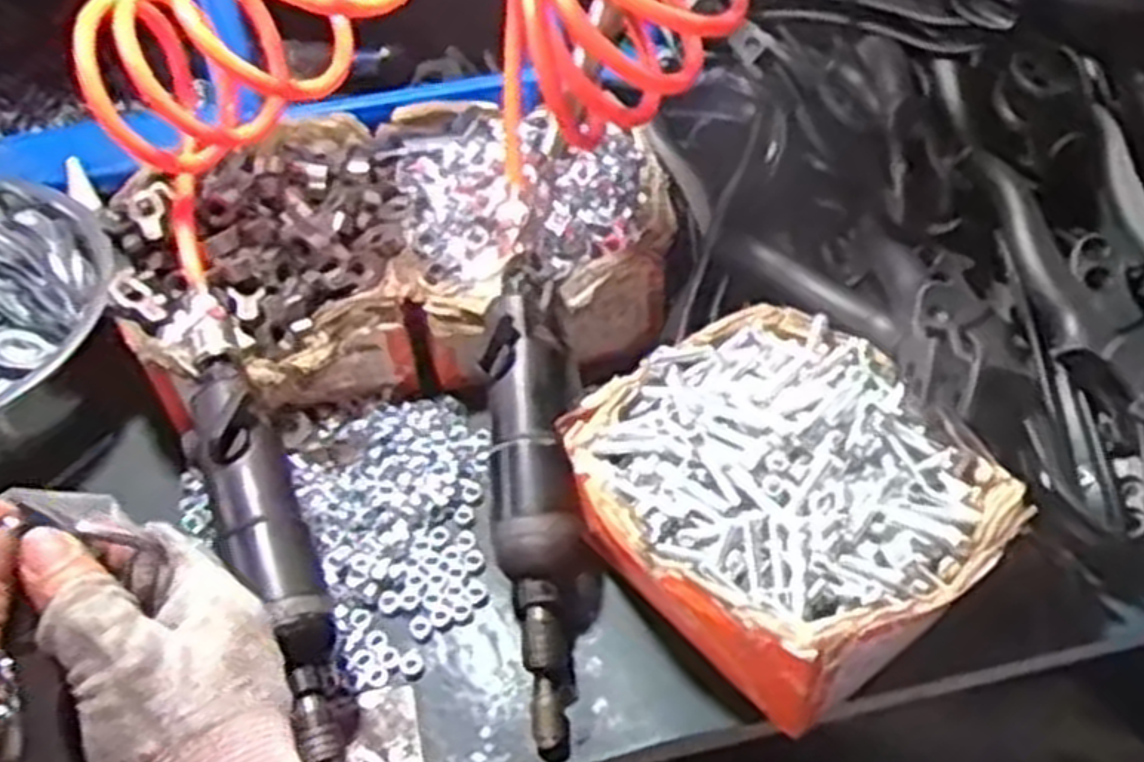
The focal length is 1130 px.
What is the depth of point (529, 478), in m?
0.51
